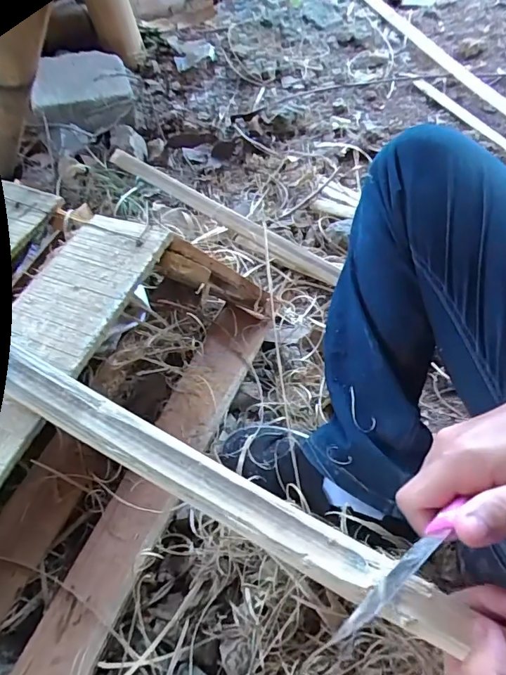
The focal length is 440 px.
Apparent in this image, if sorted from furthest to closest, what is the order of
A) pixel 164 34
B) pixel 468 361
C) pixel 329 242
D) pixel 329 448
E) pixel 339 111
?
pixel 164 34
pixel 339 111
pixel 329 242
pixel 329 448
pixel 468 361

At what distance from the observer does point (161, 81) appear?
1.097m

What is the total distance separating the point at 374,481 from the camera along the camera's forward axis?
462 mm

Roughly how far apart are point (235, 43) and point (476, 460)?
1.197 m

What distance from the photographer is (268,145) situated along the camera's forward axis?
91.9 centimetres

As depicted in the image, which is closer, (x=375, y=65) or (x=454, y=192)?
(x=454, y=192)

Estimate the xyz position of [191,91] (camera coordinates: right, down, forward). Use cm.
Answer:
(-14.8, -59.1, 105.9)

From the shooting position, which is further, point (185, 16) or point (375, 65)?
point (185, 16)

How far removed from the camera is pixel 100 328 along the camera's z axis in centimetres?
28.5

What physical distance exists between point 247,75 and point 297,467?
3.085 ft

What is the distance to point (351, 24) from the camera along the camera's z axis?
1130 mm

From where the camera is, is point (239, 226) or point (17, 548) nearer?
point (17, 548)

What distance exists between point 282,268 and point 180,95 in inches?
23.53

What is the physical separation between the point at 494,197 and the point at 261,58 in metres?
0.877

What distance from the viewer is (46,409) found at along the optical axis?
25.0 cm

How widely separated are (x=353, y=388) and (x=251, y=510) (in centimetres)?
29.9

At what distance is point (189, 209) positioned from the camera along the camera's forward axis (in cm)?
80.9

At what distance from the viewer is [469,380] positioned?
0.442 metres

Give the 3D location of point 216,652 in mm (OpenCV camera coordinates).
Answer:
(-41, 348, 487)

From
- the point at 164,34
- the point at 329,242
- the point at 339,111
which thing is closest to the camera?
the point at 329,242

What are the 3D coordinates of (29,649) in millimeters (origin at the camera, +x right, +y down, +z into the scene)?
(-232, 324, 459)

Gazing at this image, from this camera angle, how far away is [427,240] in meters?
0.448

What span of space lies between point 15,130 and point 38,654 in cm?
71.6
